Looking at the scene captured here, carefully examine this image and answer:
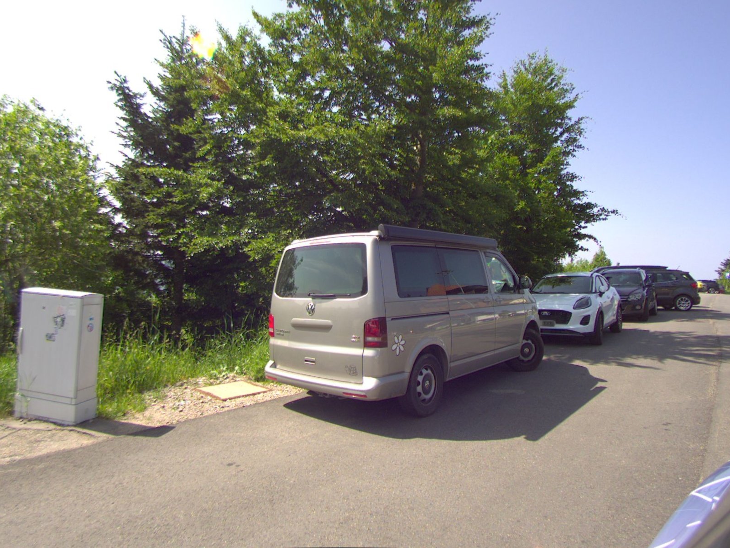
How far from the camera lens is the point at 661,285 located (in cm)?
1875

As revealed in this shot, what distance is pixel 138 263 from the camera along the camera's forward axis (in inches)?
417

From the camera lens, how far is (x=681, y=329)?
11841 mm

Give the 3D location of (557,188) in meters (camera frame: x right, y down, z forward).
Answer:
(6.79, -2.91, 16.37)

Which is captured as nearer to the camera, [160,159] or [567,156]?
[160,159]

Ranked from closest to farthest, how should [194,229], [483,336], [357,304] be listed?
[357,304], [483,336], [194,229]

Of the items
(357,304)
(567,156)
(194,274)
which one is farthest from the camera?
(567,156)

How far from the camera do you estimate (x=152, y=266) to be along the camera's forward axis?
495 inches

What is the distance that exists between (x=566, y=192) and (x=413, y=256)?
47.0 ft

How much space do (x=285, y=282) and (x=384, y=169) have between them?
3973mm

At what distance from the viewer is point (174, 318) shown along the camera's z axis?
1246cm

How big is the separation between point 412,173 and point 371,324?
6.27 metres

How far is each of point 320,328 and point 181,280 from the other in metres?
8.87

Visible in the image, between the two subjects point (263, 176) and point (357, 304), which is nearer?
point (357, 304)

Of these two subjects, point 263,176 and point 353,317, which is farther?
point 263,176

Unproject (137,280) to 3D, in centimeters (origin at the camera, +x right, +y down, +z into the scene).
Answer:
(-607, 17, 1177)

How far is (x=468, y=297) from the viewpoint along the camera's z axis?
572cm

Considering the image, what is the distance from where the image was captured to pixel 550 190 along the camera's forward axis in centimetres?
1659

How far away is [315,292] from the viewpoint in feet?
16.1

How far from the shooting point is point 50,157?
9047mm

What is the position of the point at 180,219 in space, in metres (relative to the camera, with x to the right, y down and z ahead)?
(-4.20, -1.19, 10.09)

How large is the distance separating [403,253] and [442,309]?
820 millimetres

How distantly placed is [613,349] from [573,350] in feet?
2.38
